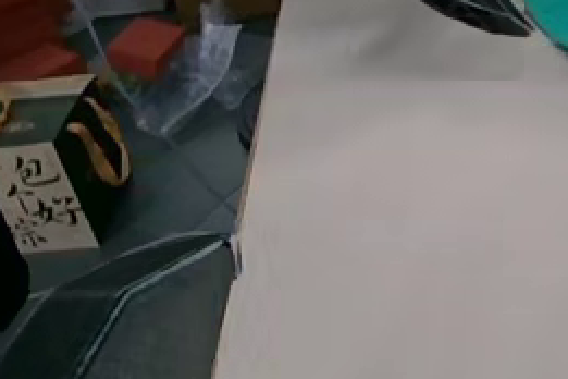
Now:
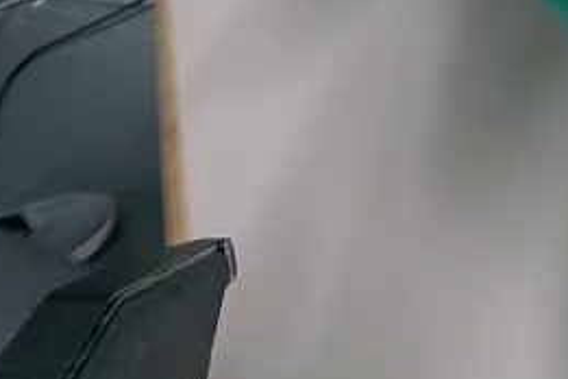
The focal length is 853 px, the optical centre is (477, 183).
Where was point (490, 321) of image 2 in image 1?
out of view
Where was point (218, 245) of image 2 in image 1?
on the gripper
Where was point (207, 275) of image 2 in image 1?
on the gripper
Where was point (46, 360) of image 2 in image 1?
on the gripper
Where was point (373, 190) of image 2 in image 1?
out of view
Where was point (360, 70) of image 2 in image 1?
out of view
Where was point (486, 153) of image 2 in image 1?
out of view
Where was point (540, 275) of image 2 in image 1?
out of view
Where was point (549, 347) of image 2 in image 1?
out of view
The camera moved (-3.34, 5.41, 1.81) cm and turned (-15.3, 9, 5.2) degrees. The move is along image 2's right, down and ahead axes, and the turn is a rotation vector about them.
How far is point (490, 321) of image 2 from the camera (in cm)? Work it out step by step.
In image 1: out of view, so can't triangulate
Depth ≈ 17.2 cm
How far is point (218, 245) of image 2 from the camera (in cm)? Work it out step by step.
In image 1: it moves with the camera, so can't triangulate
Depth ≈ 9.9 cm
